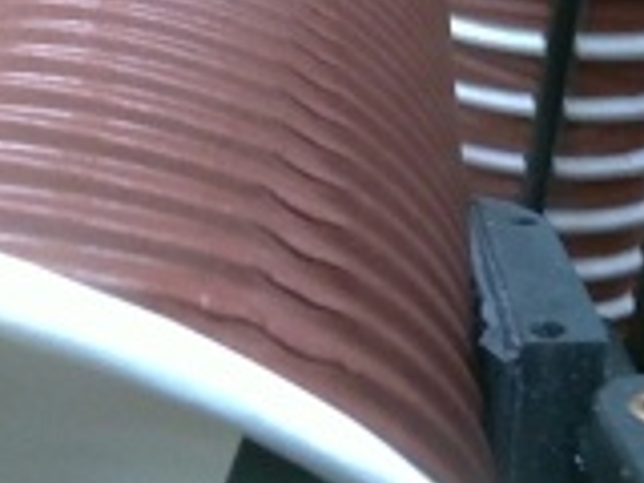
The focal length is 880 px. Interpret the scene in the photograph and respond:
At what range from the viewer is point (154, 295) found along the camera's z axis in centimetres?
5.7

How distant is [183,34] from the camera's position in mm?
77

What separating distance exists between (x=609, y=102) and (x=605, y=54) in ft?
0.04

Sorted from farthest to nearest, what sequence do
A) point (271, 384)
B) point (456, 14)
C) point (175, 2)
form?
point (456, 14), point (175, 2), point (271, 384)

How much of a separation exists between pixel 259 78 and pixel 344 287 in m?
0.02

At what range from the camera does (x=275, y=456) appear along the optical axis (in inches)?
2.66

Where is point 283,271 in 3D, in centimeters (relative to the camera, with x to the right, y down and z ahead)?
(-0.3, 0.2, 6.4)

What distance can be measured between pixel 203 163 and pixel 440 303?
0.03m

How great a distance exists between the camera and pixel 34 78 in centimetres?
6.7

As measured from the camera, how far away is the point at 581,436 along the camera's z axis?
0.242 ft

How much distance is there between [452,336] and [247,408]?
0.089ft

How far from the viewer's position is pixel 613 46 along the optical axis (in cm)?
17.9

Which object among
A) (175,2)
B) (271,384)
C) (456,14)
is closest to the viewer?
(271,384)

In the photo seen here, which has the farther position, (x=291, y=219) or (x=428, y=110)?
(x=428, y=110)

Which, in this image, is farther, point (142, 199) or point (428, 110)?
point (428, 110)

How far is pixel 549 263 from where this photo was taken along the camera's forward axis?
0.09 meters

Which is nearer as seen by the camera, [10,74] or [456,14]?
[10,74]

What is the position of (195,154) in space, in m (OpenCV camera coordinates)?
(-0.010, -0.007, 0.067)

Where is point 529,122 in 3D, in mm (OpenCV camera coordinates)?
(45, -26, 189)

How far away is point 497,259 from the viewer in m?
0.09

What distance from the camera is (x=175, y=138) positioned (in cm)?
6.7

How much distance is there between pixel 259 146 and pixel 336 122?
11mm

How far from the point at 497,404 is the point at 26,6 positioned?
5.4 cm
